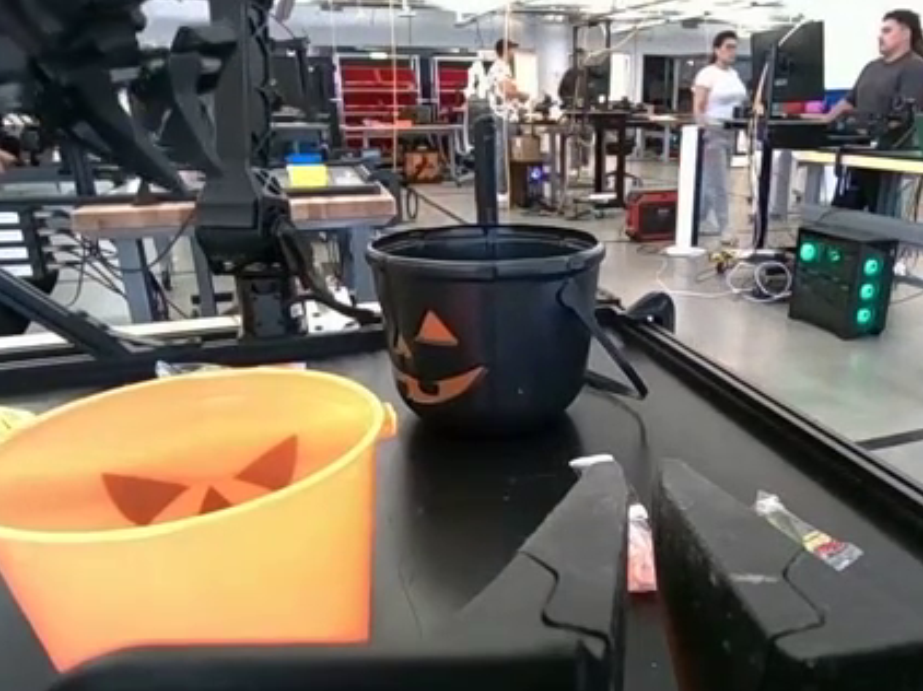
Tell me the end-effector-frame translation to the orange cup at 132,508.
A: left: 21 cm / down: 11 cm / forward: 18 cm
B: right: 21 cm / down: 11 cm / forward: 18 cm
C: right: 21 cm / up: 11 cm / forward: 18 cm
D: left: 21 cm / up: 11 cm / forward: 18 cm
A

